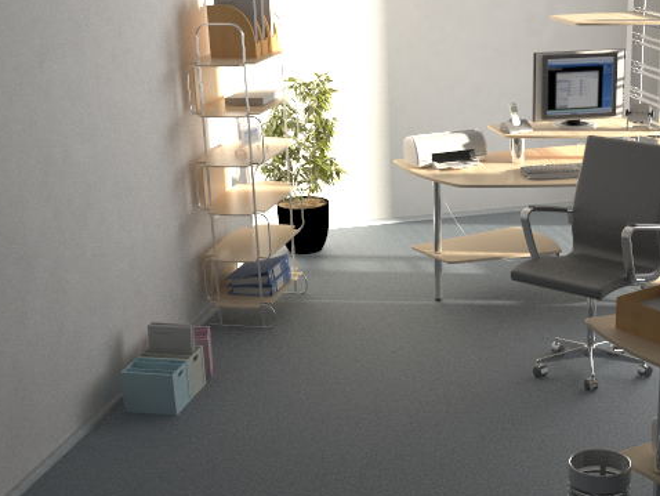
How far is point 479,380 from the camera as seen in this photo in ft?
18.7

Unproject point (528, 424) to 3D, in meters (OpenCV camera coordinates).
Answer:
(0.85, 0.76, 5.20)

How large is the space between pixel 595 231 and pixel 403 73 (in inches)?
109

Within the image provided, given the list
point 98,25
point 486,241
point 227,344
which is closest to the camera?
point 98,25

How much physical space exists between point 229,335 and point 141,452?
140cm

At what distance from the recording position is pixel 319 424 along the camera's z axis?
5307 mm

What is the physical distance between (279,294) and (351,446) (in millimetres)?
1692

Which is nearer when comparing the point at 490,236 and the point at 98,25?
the point at 98,25

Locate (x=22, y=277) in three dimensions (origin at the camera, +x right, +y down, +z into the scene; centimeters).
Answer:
(-119, 12, 488)

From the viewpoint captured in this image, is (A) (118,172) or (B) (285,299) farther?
(B) (285,299)

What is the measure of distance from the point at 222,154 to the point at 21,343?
1.99 m

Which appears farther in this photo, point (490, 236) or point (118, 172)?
point (490, 236)

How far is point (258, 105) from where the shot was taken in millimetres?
6457

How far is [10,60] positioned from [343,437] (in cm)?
199

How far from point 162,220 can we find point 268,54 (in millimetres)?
1037

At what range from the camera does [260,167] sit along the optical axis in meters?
8.20

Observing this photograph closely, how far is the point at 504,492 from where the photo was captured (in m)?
4.62

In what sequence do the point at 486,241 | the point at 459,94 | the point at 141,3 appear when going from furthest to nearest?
the point at 459,94
the point at 486,241
the point at 141,3

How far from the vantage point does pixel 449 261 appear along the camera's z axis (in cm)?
659

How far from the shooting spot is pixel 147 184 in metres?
5.97

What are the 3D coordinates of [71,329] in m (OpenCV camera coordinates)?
(-1.09, 0.35, 5.26)

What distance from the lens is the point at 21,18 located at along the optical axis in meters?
4.85

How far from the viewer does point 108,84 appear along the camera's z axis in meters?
5.56
